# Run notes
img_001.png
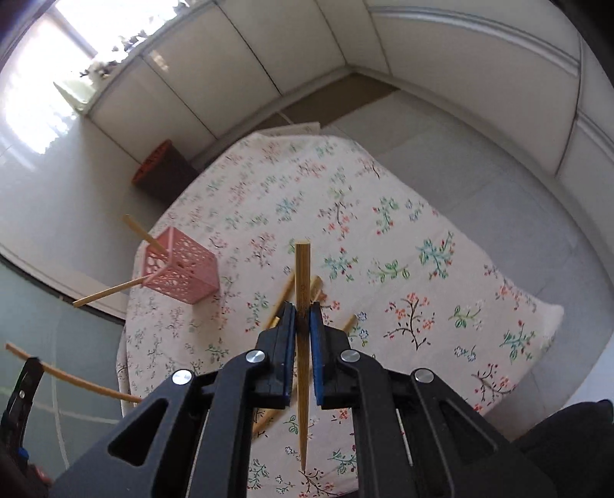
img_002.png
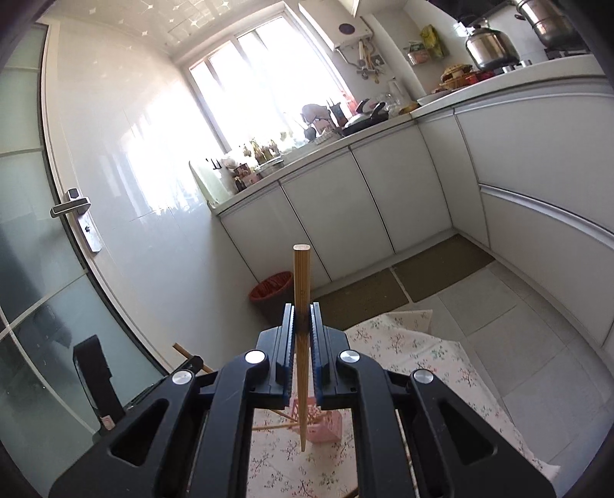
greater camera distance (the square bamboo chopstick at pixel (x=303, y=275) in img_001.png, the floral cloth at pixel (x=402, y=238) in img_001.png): the floral cloth
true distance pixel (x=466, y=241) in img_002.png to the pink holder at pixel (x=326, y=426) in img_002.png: 1.239 meters
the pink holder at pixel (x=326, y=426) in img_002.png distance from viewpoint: 0.349 meters
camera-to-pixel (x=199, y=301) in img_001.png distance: 0.347 meters
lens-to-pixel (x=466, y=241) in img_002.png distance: 1.122 meters
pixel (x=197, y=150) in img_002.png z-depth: 1.318 meters
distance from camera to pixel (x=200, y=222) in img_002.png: 1.084 meters
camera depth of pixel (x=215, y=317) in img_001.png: 0.317 meters
